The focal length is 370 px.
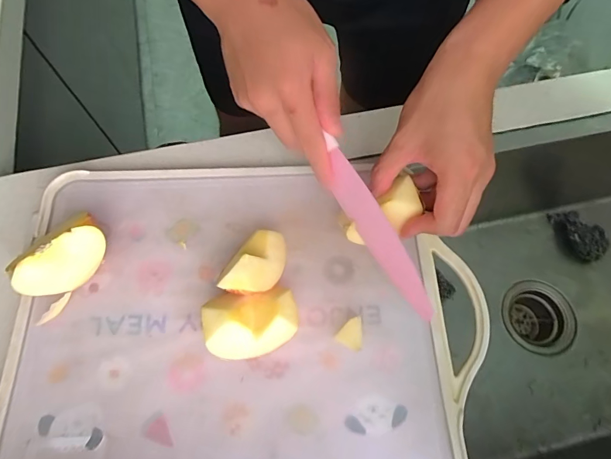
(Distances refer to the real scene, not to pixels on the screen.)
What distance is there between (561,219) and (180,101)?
1346 mm

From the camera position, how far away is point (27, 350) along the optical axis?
0.320m

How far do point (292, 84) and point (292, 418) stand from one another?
10.32 inches

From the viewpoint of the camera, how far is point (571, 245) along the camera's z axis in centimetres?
59.3

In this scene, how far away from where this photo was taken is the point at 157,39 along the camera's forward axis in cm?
162.7

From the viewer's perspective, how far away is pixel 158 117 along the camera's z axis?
57.09 inches

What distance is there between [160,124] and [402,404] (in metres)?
1.410

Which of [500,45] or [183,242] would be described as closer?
[500,45]

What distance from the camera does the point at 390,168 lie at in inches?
12.35

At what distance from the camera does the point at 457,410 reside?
30.4 centimetres

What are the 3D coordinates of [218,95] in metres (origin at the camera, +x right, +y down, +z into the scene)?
(-0.153, -0.235, 0.653)

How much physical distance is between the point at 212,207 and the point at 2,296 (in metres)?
0.218

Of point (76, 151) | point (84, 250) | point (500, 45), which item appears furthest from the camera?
point (76, 151)

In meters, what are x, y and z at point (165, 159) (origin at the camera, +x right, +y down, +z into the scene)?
(-0.153, -0.077, 0.408)

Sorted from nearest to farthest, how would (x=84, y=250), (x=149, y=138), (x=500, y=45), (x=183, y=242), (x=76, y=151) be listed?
1. (x=500, y=45)
2. (x=84, y=250)
3. (x=183, y=242)
4. (x=76, y=151)
5. (x=149, y=138)

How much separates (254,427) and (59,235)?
8.89 inches

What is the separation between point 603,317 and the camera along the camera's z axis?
561mm

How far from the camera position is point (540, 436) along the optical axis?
1.631ft

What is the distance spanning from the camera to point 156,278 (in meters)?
0.343

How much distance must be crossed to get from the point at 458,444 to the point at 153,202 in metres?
0.346

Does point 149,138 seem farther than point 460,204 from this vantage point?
Yes

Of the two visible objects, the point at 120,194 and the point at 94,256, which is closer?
the point at 94,256

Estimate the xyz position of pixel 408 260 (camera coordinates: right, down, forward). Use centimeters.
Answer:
(8.1, 2.5, 29.3)
